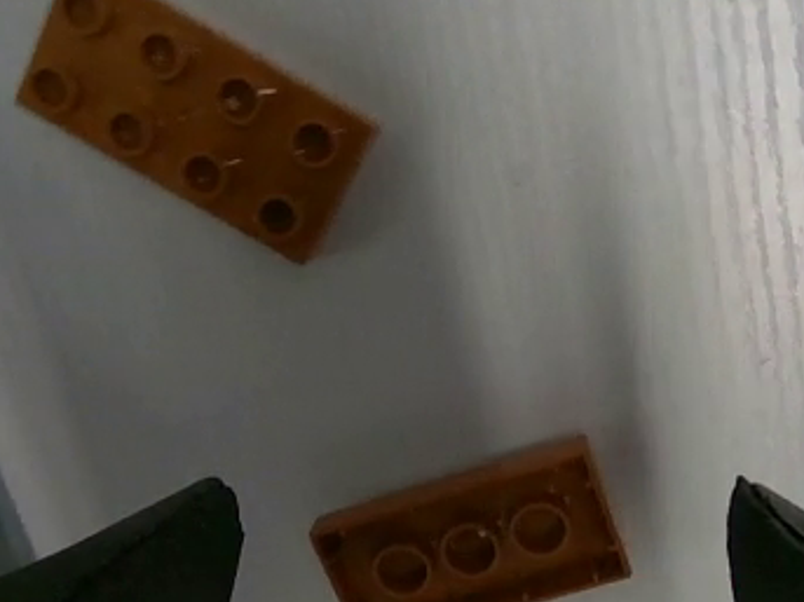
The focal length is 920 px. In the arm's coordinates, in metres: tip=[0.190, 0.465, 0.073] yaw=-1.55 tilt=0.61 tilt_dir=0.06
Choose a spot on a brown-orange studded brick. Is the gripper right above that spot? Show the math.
Brown-orange studded brick: at (127, 71)
Spot straight below the gripper: (500, 410)
Gap right in the picture ≈ -0.070 m
Gap up in the picture ≈ 0.068 m
Picture right, in the arm's axes = (cos(yaw), sin(yaw)) = (cos(-1.55), sin(-1.55)) = (0.021, -1.000)
Picture up, in the arm's axes = (-sin(yaw), cos(yaw)) = (1.000, 0.021)
Move = gap right × picture right + gap up × picture up = -0.070 × (0.021, -1.000) + 0.068 × (1.000, 0.021) = (0.067, 0.071) m
Goal = tip + move = (0.190, 0.465) + (0.067, 0.071) = (0.257, 0.536) m
Distance to move = √(0.067² + 0.071²) = 0.098 m
Lined up (within 0.02 m)? 0.098 ≥ 0.02, so no
